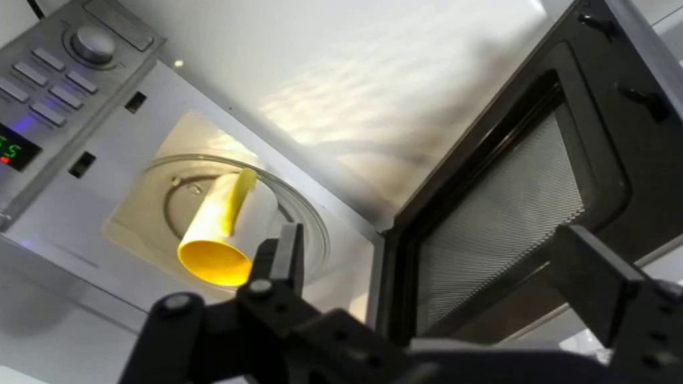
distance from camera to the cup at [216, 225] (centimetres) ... 45.7
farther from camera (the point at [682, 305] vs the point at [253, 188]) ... point at [253, 188]
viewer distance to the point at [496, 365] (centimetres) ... 8.7
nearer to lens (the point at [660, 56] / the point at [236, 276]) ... point at [660, 56]
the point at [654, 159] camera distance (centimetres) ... 24.4
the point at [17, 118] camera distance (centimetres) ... 31.1
